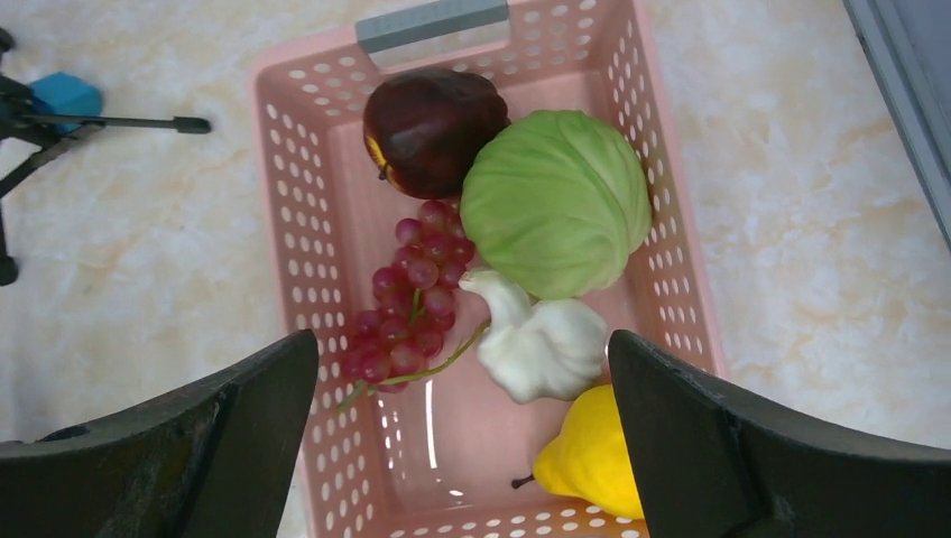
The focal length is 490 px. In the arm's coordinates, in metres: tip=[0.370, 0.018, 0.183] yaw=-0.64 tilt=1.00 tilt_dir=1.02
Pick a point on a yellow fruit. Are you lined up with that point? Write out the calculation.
Yellow fruit: pixel (582, 464)
Where the gripper would land if lowered straight down: (499, 335)
Error right in the picture ≈ 0.044 m
Error up in the picture ≈ -0.064 m
Picture right, in the arm's axes = (cos(yaw), sin(yaw)) = (cos(-0.64), sin(-0.64)) = (0.802, -0.597)
Picture up, in the arm's axes = (-sin(yaw), cos(yaw)) = (0.597, 0.802)
Move = error right × picture right + error up × picture up = 0.044 × (0.802, -0.597) + (-0.064) × (0.597, 0.802) = (-0.003, -0.078) m
Target = tip + move = (0.370, 0.018) + (-0.003, -0.078) = (0.367, -0.060) m
Distance to move = √((-0.003)² + (-0.078)²) = 0.078 m
Lined up (within 0.02 m)? 0.078 ≥ 0.02, so no
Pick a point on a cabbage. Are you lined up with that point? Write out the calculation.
Cabbage: pixel (553, 204)
Where the gripper would land if lowered straight down: (499, 335)
Error right in the picture ≈ 0.030 m
Error up in the picture ≈ 0.061 m
Picture right, in the arm's axes = (cos(yaw), sin(yaw)) = (cos(-0.64), sin(-0.64)) = (0.802, -0.597)
Picture up, in the arm's axes = (-sin(yaw), cos(yaw)) = (0.597, 0.802)
Move = error right × picture right + error up × picture up = 0.030 × (0.802, -0.597) + 0.061 × (0.597, 0.802) = (0.060, 0.031) m
Target = tip + move = (0.370, 0.018) + (0.060, 0.031) = (0.430, 0.049) m
Distance to move = √(0.060² + 0.031²) = 0.068 m
Lined up (within 0.02 m)? 0.068 ≥ 0.02, so no
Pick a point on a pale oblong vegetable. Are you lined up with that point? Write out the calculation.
Pale oblong vegetable: pixel (539, 350)
Where the gripper would land if lowered straight down: (499, 335)
Error right in the picture ≈ 0.023 m
Error up in the picture ≈ -0.008 m
Picture right, in the arm's axes = (cos(yaw), sin(yaw)) = (cos(-0.64), sin(-0.64)) = (0.802, -0.597)
Picture up, in the arm's axes = (-sin(yaw), cos(yaw)) = (0.597, 0.802)
Move = error right × picture right + error up × picture up = 0.023 × (0.802, -0.597) + (-0.008) × (0.597, 0.802) = (0.014, -0.020) m
Target = tip + move = (0.370, 0.018) + (0.014, -0.020) = (0.384, -0.002) m
Distance to move = √(0.014² + (-0.020)²) = 0.024 m
Lined up (within 0.02 m)? 0.024 ≥ 0.02, so no
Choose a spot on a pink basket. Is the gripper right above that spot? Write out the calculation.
Pink basket: pixel (414, 458)
Where the gripper would land if lowered straight down: (499, 335)
Error right in the picture ≈ -0.059 m
Error up in the picture ≈ -0.080 m
Picture right, in the arm's axes = (cos(yaw), sin(yaw)) = (cos(-0.64), sin(-0.64)) = (0.802, -0.597)
Picture up, in the arm's axes = (-sin(yaw), cos(yaw)) = (0.597, 0.802)
Move = error right × picture right + error up × picture up = -0.059 × (0.802, -0.597) + (-0.080) × (0.597, 0.802) = (-0.095, -0.029) m
Target = tip + move = (0.370, 0.018) + (-0.095, -0.029) = (0.275, -0.011) m
Distance to move = √((-0.095)² + (-0.029)²) = 0.099 m
Lined up (within 0.02 m)? 0.099 ≥ 0.02, so no
